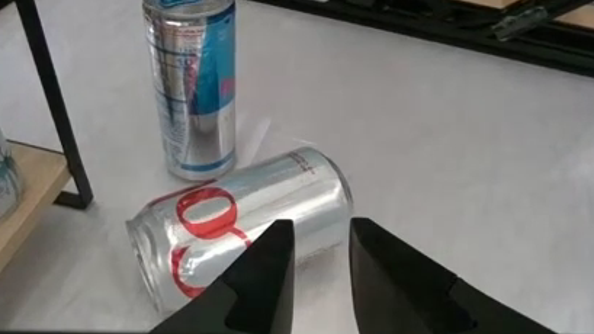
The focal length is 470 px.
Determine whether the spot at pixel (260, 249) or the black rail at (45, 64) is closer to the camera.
the spot at pixel (260, 249)

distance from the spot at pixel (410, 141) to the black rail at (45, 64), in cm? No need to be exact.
28 centimeters

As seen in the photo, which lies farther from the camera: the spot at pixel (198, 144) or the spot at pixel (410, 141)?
the spot at pixel (410, 141)

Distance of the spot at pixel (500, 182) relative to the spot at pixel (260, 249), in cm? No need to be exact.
33 centimeters

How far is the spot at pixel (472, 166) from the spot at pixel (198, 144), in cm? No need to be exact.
22 centimeters

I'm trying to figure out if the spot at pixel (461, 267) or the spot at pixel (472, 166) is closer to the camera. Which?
the spot at pixel (461, 267)

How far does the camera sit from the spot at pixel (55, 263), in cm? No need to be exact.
29 centimeters

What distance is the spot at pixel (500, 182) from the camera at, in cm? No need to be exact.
38 centimeters

